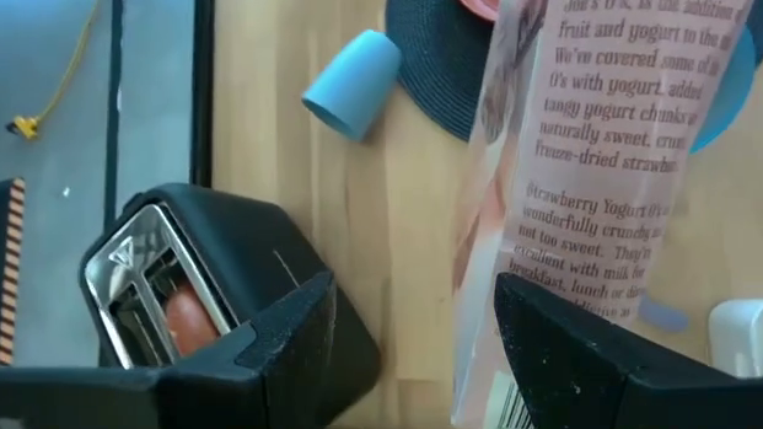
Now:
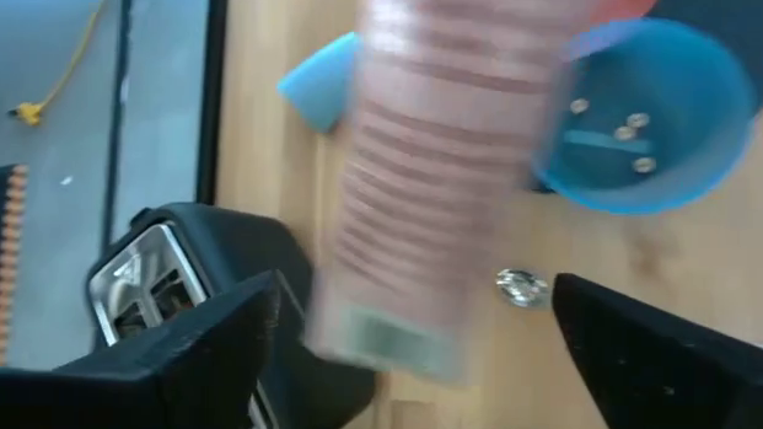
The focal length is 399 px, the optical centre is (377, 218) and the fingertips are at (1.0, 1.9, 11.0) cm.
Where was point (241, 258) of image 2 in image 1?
[238, 239]
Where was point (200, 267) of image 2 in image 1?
[197, 247]
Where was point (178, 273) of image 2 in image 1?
[175, 254]
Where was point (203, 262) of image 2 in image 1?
[199, 243]
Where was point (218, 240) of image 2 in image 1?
[213, 221]
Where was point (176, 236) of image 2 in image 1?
[170, 217]
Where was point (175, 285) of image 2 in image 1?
[171, 267]
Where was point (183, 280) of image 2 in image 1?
[180, 262]
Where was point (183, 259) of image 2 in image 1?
[179, 240]
